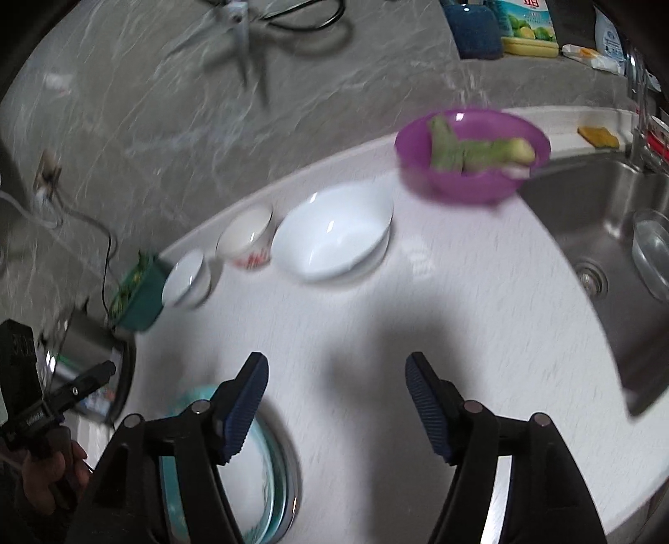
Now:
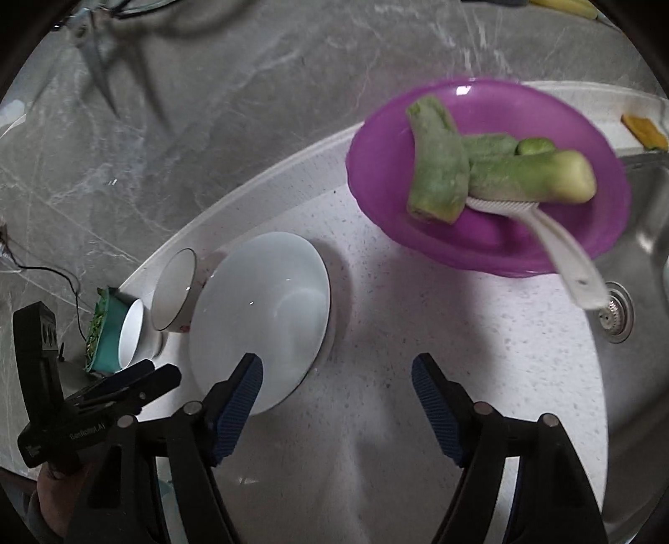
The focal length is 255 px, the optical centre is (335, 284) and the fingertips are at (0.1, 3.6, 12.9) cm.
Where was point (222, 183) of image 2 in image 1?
[294, 162]
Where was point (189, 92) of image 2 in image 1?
[291, 92]
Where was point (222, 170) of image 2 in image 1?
[297, 152]
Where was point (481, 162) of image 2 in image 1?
[469, 150]
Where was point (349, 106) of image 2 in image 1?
[390, 122]
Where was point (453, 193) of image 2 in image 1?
[454, 162]
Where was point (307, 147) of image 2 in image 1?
[359, 144]
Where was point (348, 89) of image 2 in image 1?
[391, 110]
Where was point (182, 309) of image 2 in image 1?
[257, 241]
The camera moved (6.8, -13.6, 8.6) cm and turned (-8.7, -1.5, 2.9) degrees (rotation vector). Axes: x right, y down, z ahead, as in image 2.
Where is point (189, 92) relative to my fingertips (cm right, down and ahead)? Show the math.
Same point in image 1: (291, 92)
Lens distortion: too large to triangulate
Depth by eye ≈ 16.3 cm
Right of the camera ≈ -14.2 cm
Down from the camera ≈ -18.6 cm
Offset = (right, down, depth) − fingertips = (-14.2, -18.6, 16.3) − (0.1, 3.6, 12.9) = (-14.3, -22.2, 3.4) cm
Would the fingertips close on that exact spot? no
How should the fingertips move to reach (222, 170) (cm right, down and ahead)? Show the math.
Same point in image 1: (297, 152)
Lens distortion: too large to triangulate
Depth by eye ≈ 25.3 cm
Right of the camera ≈ -13.1 cm
Down from the camera ≈ -13.2 cm
Offset = (right, down, depth) − fingertips = (-13.1, -13.2, 25.3) − (0.1, 3.6, 12.9) = (-13.2, -16.8, 12.4) cm
Would the fingertips close on that exact spot? no
